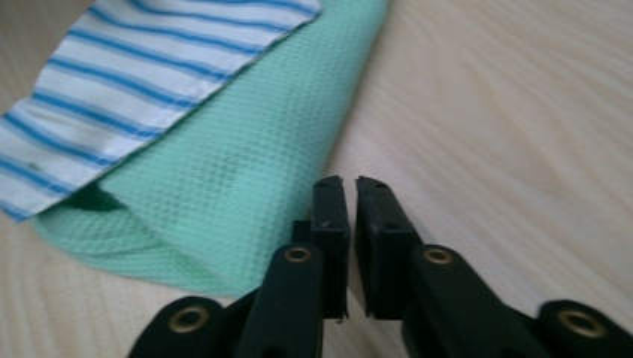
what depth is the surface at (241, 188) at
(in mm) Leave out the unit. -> 93
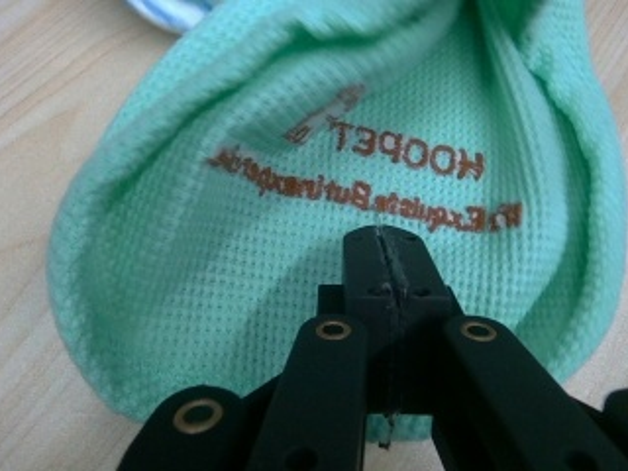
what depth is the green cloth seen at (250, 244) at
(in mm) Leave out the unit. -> 94
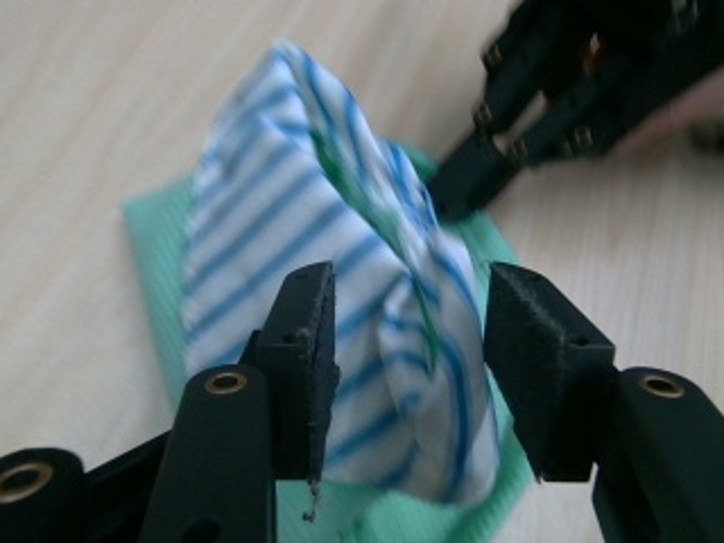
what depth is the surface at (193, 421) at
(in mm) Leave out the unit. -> 61
